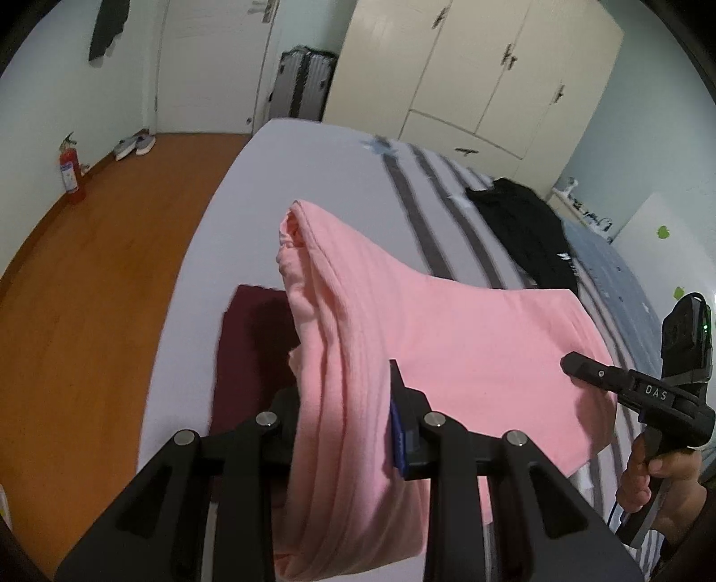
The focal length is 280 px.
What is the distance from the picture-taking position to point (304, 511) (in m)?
0.065

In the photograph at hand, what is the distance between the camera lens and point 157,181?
1098mm

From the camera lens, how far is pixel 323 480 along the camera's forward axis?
0.221 feet

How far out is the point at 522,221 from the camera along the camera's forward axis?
20.18 inches

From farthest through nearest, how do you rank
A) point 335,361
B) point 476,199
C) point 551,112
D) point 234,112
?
point 234,112 > point 551,112 > point 476,199 > point 335,361

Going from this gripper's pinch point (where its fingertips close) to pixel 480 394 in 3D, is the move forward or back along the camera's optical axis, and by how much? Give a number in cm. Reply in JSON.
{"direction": "forward", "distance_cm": 2.4}

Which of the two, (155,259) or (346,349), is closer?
(346,349)

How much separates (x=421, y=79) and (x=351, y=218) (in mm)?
1129

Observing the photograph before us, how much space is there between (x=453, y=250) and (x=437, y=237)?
0.031 meters

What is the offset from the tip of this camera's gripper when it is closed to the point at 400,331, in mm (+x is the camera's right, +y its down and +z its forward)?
(28, -14, 21)

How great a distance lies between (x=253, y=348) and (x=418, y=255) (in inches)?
10.23

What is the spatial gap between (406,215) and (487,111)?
1.233m

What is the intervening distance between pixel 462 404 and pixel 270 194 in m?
0.354

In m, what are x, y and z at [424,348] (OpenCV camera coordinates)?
(0.043, 0.032, 0.156)

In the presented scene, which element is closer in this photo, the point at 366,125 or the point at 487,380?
the point at 487,380

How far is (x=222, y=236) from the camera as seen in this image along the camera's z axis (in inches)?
11.42

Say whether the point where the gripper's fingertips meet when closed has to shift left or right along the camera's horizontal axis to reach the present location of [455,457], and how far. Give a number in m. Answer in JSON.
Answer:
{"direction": "right", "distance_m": 0.027}

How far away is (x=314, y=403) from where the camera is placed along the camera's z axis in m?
0.079

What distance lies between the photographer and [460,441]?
2.60 inches

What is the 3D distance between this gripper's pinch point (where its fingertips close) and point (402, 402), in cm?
4.8

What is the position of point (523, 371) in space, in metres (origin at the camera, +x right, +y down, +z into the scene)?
(0.134, 0.060, 0.178)

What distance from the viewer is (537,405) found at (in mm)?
160

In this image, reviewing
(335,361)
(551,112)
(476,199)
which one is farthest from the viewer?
(551,112)

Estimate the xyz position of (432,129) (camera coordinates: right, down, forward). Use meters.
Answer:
(0.410, -0.840, 1.183)

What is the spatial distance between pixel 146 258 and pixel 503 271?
111.0 centimetres

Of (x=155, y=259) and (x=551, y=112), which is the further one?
(x=551, y=112)

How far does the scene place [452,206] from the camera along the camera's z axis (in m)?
0.508
